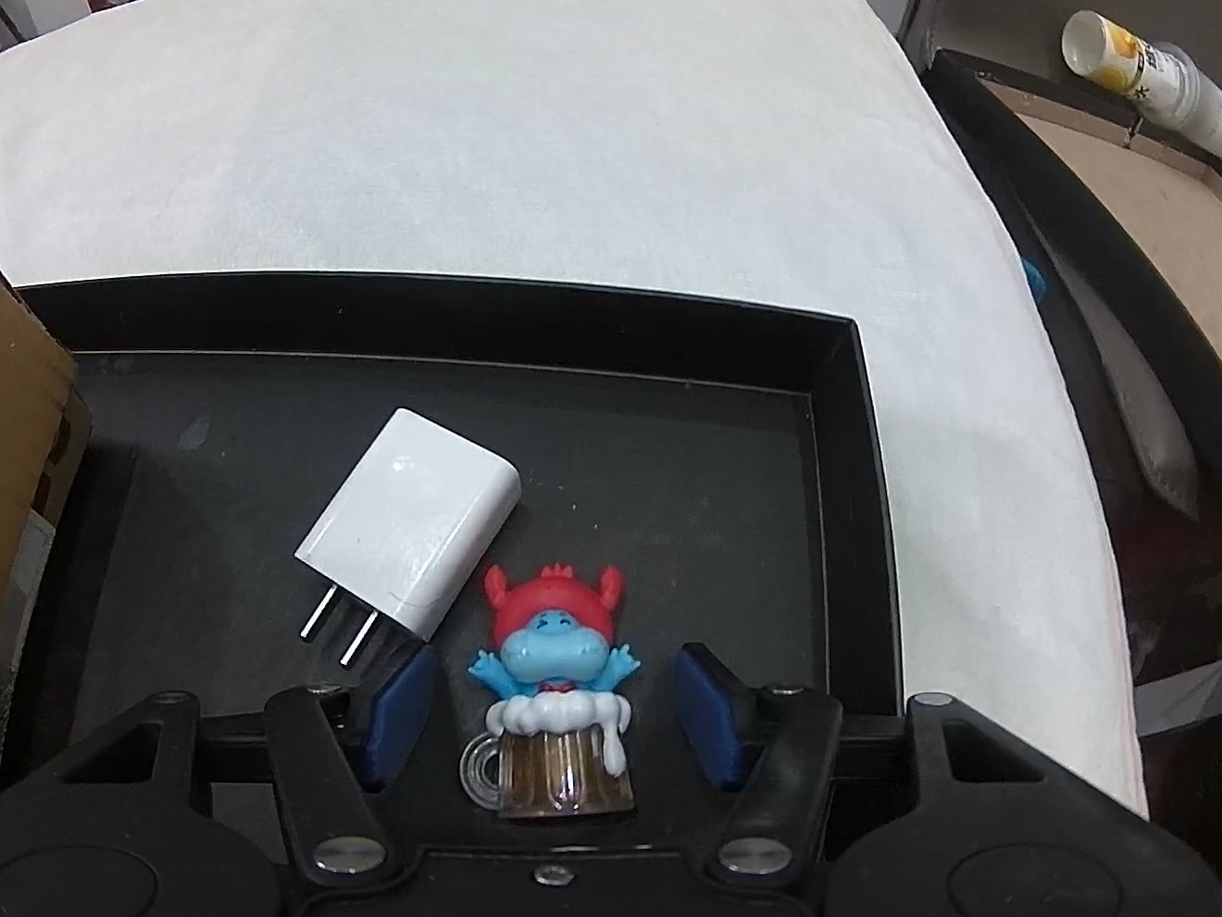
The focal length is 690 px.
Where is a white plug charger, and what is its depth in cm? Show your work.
Pixel: (423, 504)
Endpoints: (329, 502), (461, 587)
Span in pixels = √((461 − 329)² + (587 − 502)²) = 157 px
True span ≈ 3.7 cm
Distance from the camera = focal length × true span ÷ span in pixels = 690 × 3.7 ÷ 157 = 16.3 cm
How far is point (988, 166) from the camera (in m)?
0.304
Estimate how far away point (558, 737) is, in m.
0.134
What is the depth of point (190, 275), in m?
0.176
